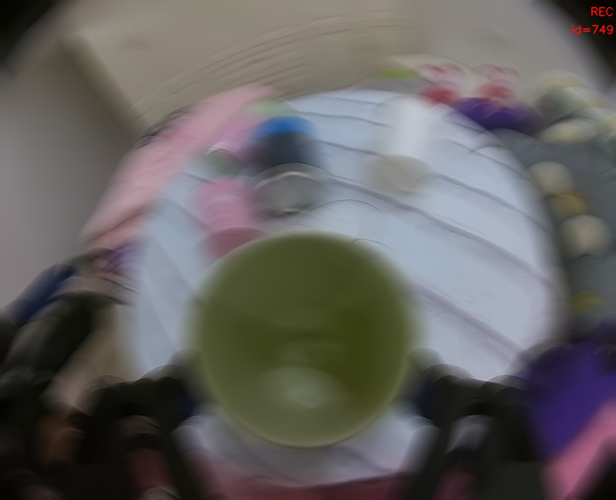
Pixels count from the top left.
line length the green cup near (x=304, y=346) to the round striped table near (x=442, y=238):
14 cm
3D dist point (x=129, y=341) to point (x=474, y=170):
45 cm
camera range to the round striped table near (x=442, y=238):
18 cm
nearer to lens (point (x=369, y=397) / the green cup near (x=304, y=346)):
point (x=369, y=397)
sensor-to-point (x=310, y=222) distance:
23 cm
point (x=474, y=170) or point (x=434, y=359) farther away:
point (x=474, y=170)
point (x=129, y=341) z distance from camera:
23 cm
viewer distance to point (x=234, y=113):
92 cm
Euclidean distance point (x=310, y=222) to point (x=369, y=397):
17 cm
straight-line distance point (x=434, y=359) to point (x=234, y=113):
117 cm
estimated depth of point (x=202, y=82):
132 cm
